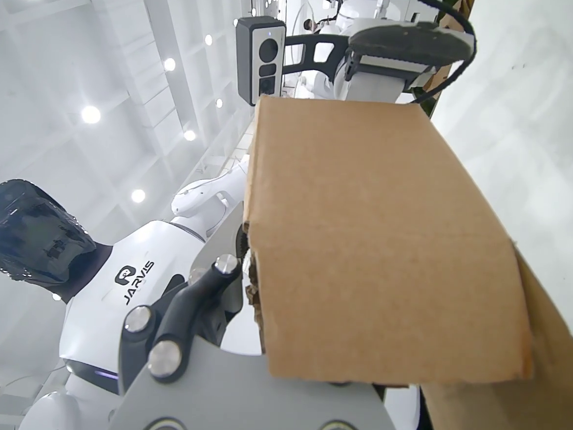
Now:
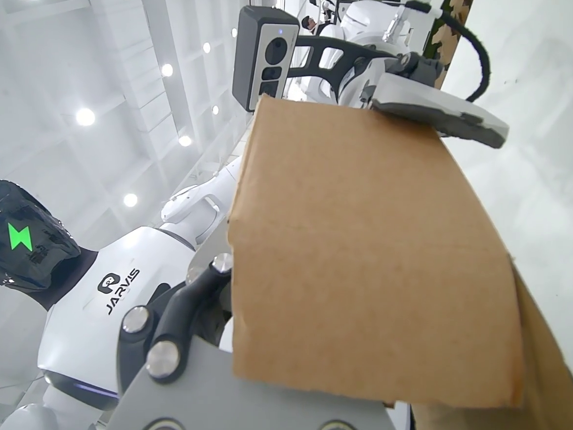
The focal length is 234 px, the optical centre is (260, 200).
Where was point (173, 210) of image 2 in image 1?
[186, 204]
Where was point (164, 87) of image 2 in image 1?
[167, 81]
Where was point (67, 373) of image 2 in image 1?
[88, 361]
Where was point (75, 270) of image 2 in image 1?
[92, 264]
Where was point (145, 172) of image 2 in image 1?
[152, 168]
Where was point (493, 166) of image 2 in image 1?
[500, 153]
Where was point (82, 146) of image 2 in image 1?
[89, 144]
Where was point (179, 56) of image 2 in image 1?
[181, 50]
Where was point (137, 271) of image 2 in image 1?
[152, 263]
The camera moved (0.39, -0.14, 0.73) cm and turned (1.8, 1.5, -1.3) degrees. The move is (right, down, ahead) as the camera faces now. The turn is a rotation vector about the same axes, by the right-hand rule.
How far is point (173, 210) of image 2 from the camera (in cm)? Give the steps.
In image 1: (186, 204)
Lens distortion: small
With the camera's turn undone = (186, 204) rotated by (-1.8, -1.5, 1.3) degrees = (179, 210)
Parallax in x = 179 - 173 = 6 px, too small to triangulate
Depth by eye ≈ 54.6 cm
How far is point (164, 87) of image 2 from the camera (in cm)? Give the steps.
In image 1: (167, 81)
Lens distortion: small
With the camera's turn undone = (167, 81) rotated by (-1.8, -1.5, 1.3) degrees = (164, 87)
Parallax in x = 164 - 164 = 0 px, too small to triangulate
Depth by eye ≈ 486.4 cm
